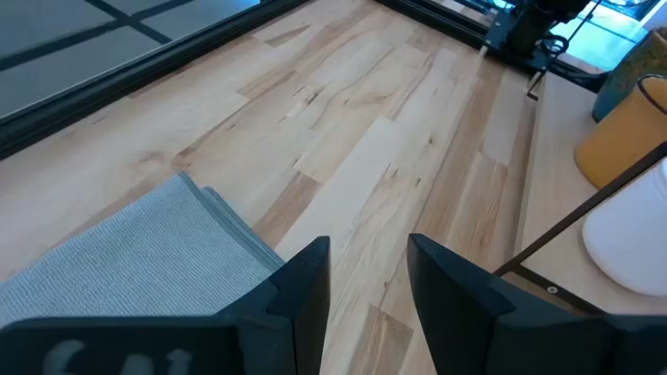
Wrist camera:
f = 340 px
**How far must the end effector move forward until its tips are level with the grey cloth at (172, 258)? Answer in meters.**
0.113 meters

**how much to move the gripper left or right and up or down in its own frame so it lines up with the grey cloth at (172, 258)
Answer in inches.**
left 5.1 inches / down 2.9 inches

